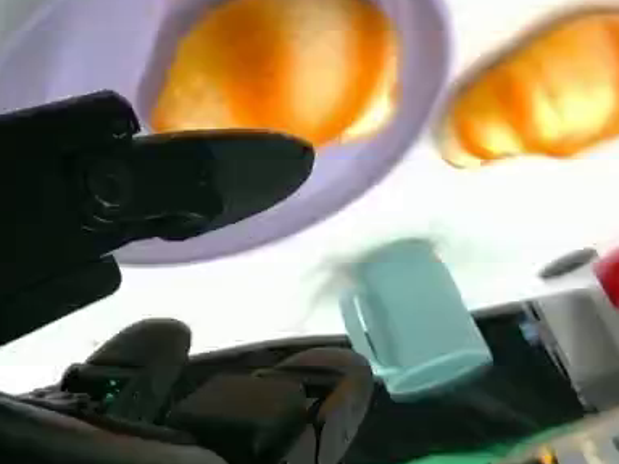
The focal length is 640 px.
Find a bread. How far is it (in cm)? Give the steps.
Pixel: (281, 60)
Endpoints: (175, 49), (396, 72)
Apparent span = √((396 − 175)² + (72 − 49)²) = 222 px
Actual span ≈ 8.9 cm
Distance = focal length × actual span ÷ apparent span = 640 × 8.9 ÷ 222 = 25.7 cm
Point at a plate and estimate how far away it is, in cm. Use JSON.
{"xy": [41, 24], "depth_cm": 19.7}
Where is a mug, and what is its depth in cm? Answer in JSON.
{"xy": [413, 316], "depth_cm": 45.9}
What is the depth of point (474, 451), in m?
0.992
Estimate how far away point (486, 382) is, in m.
1.004
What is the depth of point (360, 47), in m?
0.238
